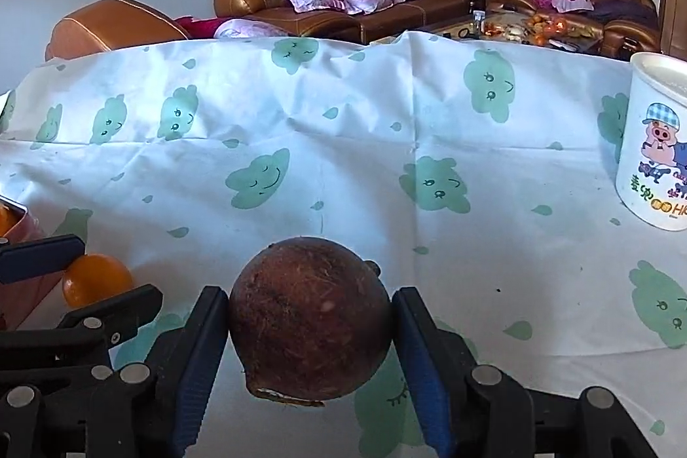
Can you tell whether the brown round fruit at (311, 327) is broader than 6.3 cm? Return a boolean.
false
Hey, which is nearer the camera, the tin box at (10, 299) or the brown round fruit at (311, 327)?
the brown round fruit
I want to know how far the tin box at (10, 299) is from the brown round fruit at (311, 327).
194 mm
